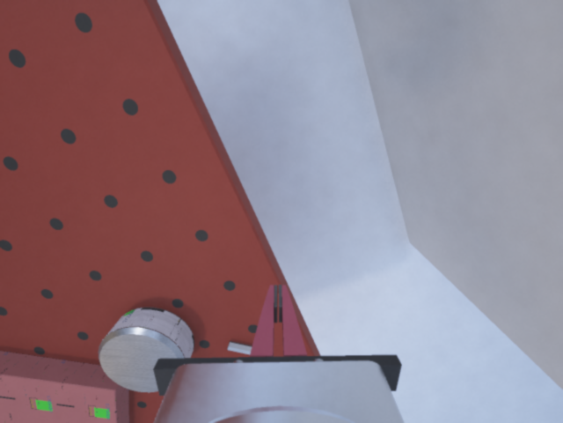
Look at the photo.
How far does the camera sit from the spot at (42, 222)? Roughly is fine.
Answer:
23 centimeters.
Looking at this photo, is the spot at (279, 248) farther from the camera than the hex key located at (239, 347)? Answer yes or no.
Answer:
Yes.
Which has the larger distance to the camera, the spot at (445, 63) or the can located at (143, 346)?
Answer:
The spot at (445, 63).
hey which is further back, the spot at (39, 25) or the box located at (58, 391)
Answer:
The box located at (58, 391).
Report the point-to-point distance between the hex key located at (239, 347) and the box located at (58, 391). Roughly is fine.
Answer:
20 centimeters.
Find which of the spot at (559, 122) and the spot at (372, 323) lies farther from the camera.
Answer:
The spot at (372, 323).
